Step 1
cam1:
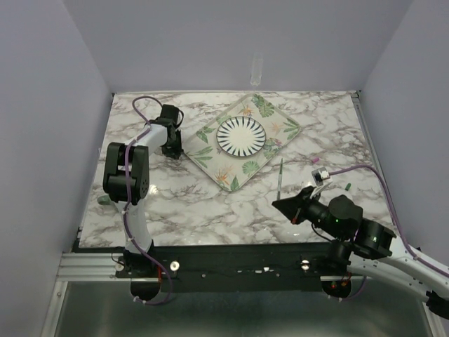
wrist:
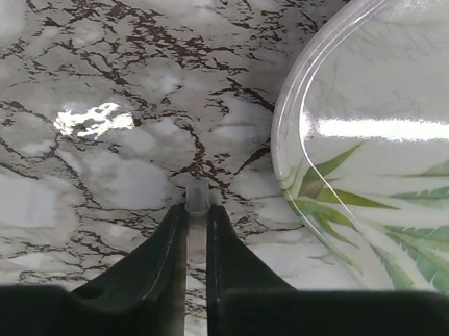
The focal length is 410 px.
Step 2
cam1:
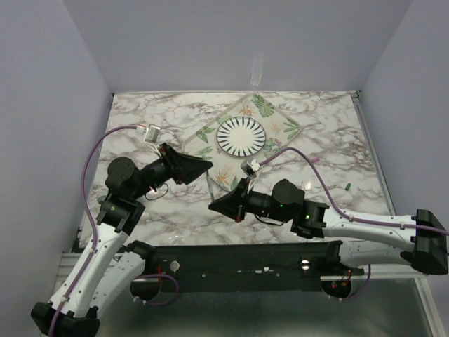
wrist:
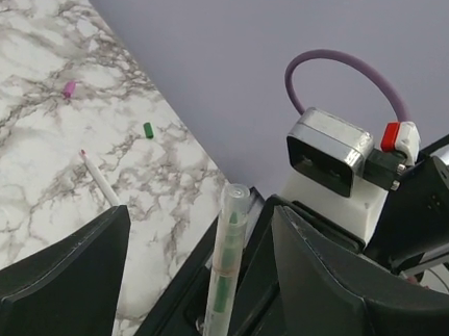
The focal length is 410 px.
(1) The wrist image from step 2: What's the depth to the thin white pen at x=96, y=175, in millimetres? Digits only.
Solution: 582
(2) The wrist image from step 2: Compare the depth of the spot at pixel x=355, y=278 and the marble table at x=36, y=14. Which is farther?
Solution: marble table at x=36, y=14
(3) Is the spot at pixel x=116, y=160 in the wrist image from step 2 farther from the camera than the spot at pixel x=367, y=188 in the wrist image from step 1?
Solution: yes
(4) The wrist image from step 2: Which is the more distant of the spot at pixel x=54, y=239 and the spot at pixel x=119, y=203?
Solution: spot at pixel x=119, y=203
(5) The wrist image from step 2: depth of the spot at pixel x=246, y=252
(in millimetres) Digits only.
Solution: 245
